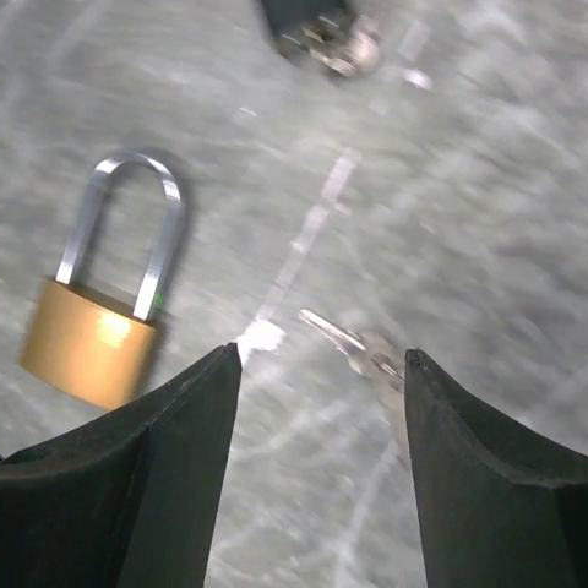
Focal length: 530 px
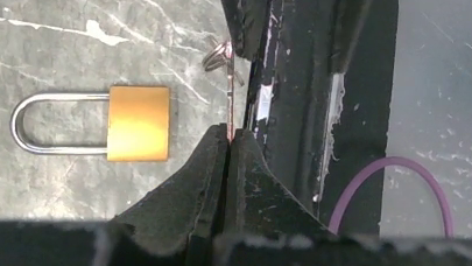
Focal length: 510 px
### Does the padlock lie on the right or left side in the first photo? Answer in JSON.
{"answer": "left"}

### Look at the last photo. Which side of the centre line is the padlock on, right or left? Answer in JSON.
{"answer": "left"}

